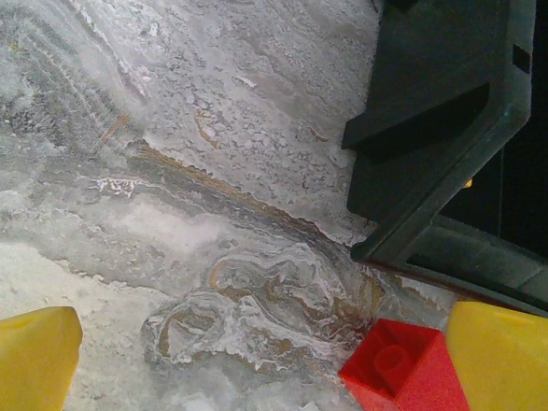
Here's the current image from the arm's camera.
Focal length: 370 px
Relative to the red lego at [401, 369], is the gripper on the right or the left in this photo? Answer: left
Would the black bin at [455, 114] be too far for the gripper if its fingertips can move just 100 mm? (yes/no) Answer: no
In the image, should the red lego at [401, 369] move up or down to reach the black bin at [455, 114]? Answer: up
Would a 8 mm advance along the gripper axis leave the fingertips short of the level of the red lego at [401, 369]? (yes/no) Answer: yes
